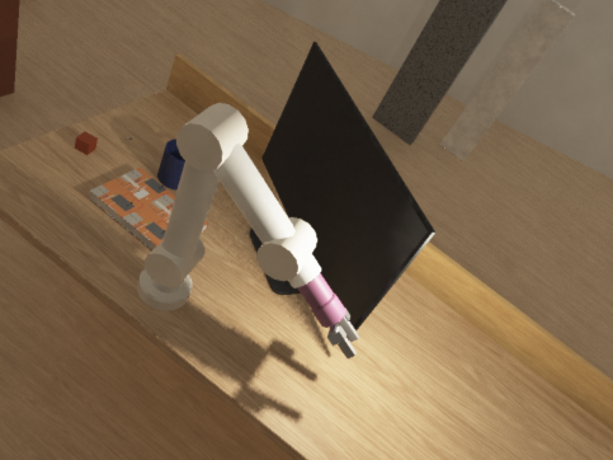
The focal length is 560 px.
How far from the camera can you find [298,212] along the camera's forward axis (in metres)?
1.410

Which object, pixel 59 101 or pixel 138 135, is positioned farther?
pixel 59 101

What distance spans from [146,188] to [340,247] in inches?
20.24

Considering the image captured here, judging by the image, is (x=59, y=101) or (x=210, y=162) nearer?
(x=210, y=162)

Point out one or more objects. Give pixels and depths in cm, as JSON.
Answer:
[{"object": "monitor", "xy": [342, 192], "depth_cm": 124.7}, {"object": "book", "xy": [137, 205], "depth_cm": 135.8}]

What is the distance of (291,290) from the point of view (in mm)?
1383

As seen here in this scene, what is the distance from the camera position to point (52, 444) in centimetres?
153.0

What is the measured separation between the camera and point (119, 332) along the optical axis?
1.833 meters

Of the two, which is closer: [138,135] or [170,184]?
[170,184]

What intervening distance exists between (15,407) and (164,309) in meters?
0.682

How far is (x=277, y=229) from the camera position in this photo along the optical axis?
3.351ft

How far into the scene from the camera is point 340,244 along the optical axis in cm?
125.3

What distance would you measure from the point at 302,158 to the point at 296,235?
39.4cm

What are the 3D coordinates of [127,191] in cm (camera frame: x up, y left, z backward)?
(9.2, 43.0, -137.6)

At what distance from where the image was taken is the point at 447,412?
1322 mm

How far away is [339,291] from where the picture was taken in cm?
125.9

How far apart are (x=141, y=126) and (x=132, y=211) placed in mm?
362

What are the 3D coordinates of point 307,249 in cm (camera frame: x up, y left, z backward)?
(-3.7, -0.3, -105.9)
